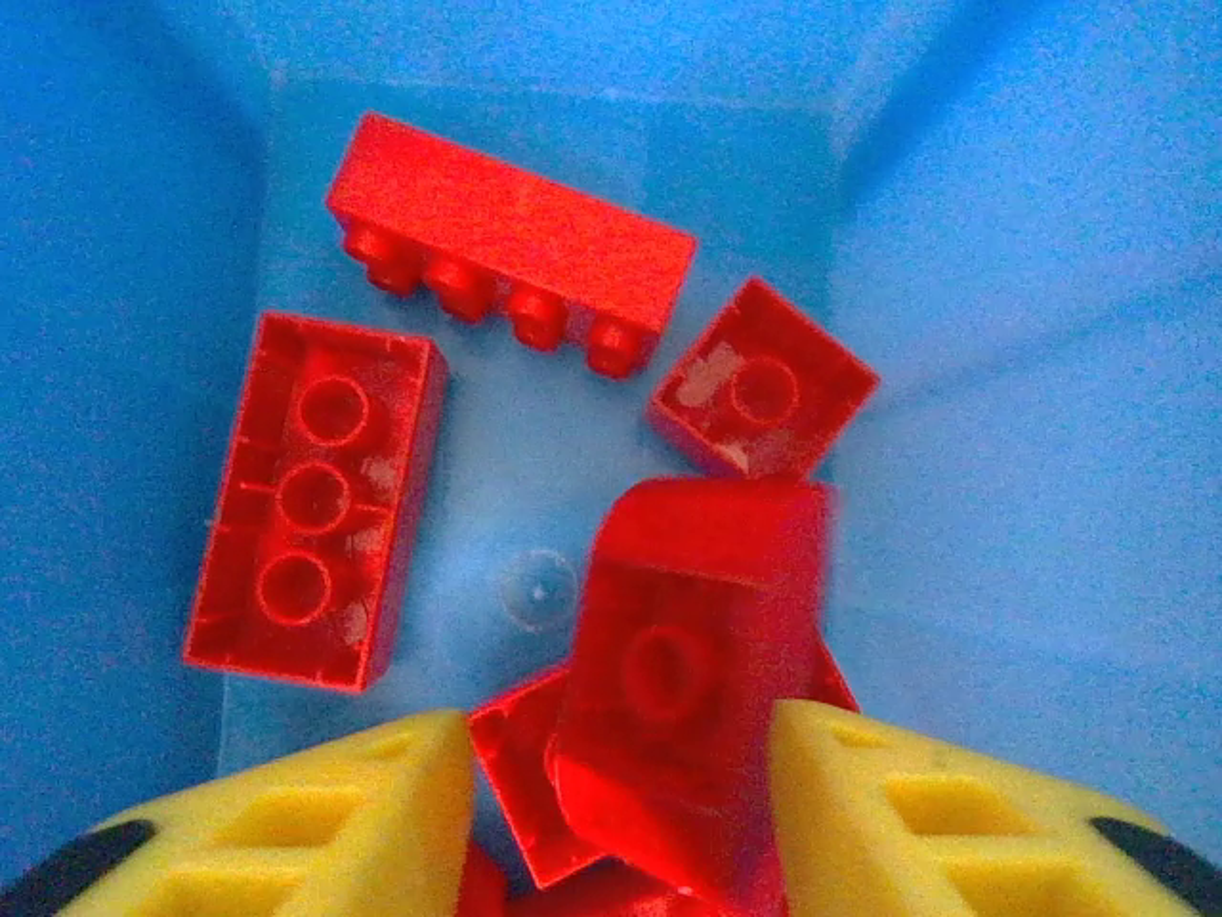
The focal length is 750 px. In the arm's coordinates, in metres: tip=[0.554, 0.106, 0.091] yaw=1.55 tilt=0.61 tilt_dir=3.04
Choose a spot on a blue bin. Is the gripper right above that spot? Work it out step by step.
Blue bin: at (978, 182)
Where the gripper would land: (604, 678)
Gap right in the image ≈ 0.056 m
Gap up in the image ≈ 0.078 m
Image right, in the arm's axes = (cos(yaw), sin(yaw)) = (cos(1.55), sin(1.55)) = (0.021, 1.000)
Image up, in the arm's axes = (-sin(yaw), cos(yaw)) = (-1.000, 0.021)
Move = gap right · image right + gap up · image up = 0.056 · (0.021, 1.000) + 0.078 · (-1.000, 0.021) = (-0.077, 0.058) m
Goal = tip + move = (0.554, 0.106) + (-0.077, 0.058) = (0.477, 0.164) m
Distance to move = √((-0.077)² + 0.058²) = 0.096 m
Lined up (within 0.02 m)? 0.096 ≥ 0.02, so no
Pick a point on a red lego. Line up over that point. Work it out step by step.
Red lego: at (302, 577)
Where the gripper would land: (604, 678)
Gap right in the image ≈ -0.055 m
Gap up in the image ≈ 0.022 m
Image right, in the arm's axes = (cos(yaw), sin(yaw)) = (cos(1.55), sin(1.55)) = (0.021, 1.000)
Image up, in the arm's axes = (-sin(yaw), cos(yaw)) = (-1.000, 0.021)
Move = gap right · image right + gap up · image up = -0.055 · (0.021, 1.000) + 0.022 · (-1.000, 0.021) = (-0.023, -0.055) m
Goal = tip + move = (0.554, 0.106) + (-0.023, -0.055) = (0.531, 0.051) m
Distance to move = √((-0.023)² + (-0.055)²) = 0.060 m
Already lined up (within 0.02 m)? 0.060 ≥ 0.02, so no
